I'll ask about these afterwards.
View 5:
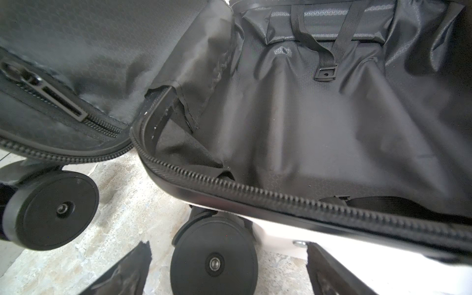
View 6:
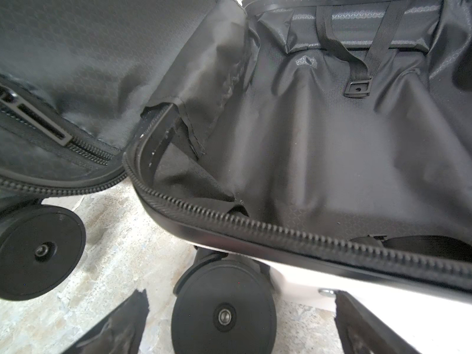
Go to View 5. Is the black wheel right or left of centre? left
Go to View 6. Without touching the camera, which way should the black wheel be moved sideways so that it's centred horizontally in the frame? right
